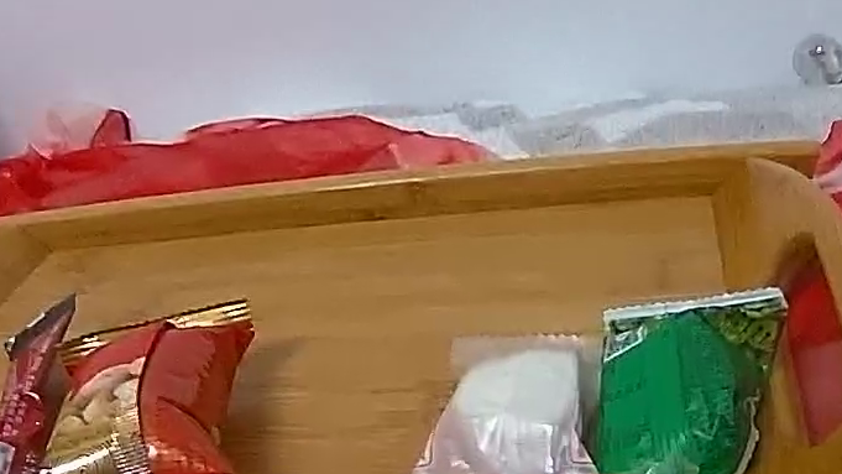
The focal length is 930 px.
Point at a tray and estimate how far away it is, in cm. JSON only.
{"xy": [361, 274], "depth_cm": 32.7}
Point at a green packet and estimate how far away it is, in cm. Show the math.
Position in the image: (684, 369)
Endpoints: (601, 386), (760, 400)
Span in pixels = sqrt((760 - 601)^2 + (400 - 386)^2) = 160 px
Physical span ≈ 3.9 cm
Distance = focal length * physical span / span in pixels = 930 * 3.9 / 160 = 22.7 cm
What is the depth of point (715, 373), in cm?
21.0
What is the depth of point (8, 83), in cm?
62.0
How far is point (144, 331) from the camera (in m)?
0.25
